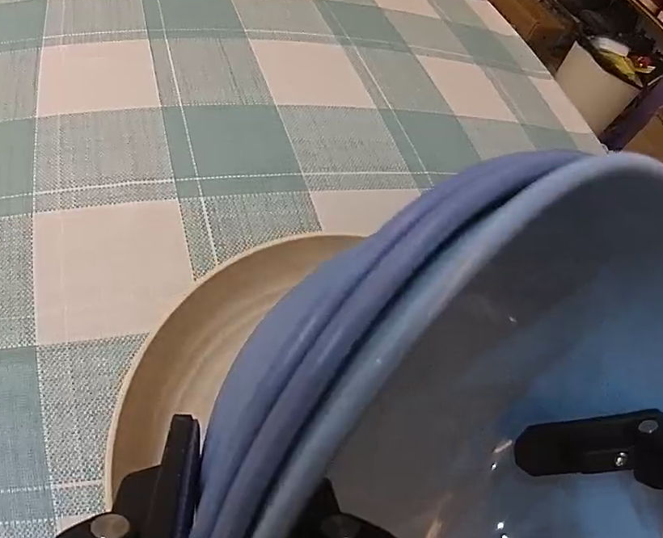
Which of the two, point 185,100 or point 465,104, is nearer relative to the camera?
point 185,100

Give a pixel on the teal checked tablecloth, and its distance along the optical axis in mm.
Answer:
[47, 133], 292 mm

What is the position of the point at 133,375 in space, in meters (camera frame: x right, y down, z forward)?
(-0.083, 0.045, 0.193)

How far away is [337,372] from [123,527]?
45mm

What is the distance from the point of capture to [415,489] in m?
0.170

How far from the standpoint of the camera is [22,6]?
13.89 inches

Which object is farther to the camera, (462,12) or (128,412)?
(462,12)

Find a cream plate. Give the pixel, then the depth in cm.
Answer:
(190, 353), 22.1 cm

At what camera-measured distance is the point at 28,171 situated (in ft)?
0.895

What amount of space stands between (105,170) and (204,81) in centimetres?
12.0

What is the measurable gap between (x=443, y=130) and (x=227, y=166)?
8.30 inches

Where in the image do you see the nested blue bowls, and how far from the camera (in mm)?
(523,409), 187 mm

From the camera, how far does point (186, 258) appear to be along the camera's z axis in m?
0.283

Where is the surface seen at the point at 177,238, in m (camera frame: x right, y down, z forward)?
(-0.092, -0.019, 0.287)

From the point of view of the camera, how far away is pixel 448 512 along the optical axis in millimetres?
176

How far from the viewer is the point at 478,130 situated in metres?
0.456

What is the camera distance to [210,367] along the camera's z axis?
22.6 cm

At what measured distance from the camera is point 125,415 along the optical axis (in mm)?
186

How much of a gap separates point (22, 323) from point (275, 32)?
13.59 inches

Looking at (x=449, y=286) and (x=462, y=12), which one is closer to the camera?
(x=449, y=286)
